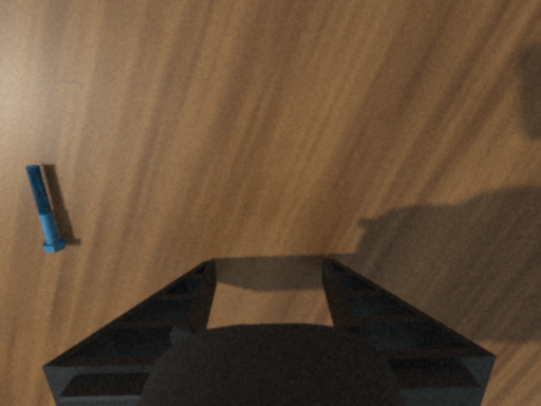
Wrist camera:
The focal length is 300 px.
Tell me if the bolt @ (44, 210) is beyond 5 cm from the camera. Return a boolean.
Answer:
true
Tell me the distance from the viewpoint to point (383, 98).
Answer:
9.9 cm
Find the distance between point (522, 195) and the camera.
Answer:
11.4 cm
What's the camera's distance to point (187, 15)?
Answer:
8.8 cm
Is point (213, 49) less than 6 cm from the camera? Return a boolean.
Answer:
false
